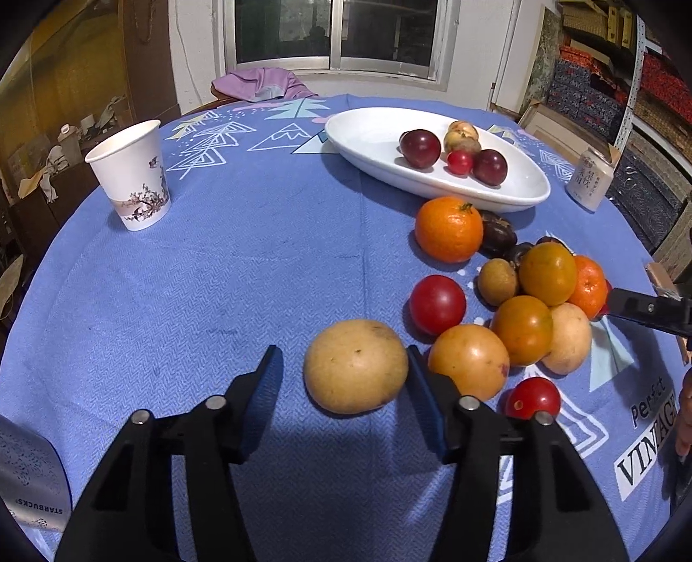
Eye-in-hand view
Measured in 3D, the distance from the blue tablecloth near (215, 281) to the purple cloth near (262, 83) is 101.4 cm.
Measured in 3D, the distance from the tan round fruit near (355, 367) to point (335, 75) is 140.2 cm.
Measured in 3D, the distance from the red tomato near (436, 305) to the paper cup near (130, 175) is 23.2 cm.
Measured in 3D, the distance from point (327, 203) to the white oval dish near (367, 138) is 14.1 cm.
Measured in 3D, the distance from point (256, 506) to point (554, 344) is 16.9 cm.
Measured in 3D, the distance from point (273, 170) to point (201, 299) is 15.7 cm.
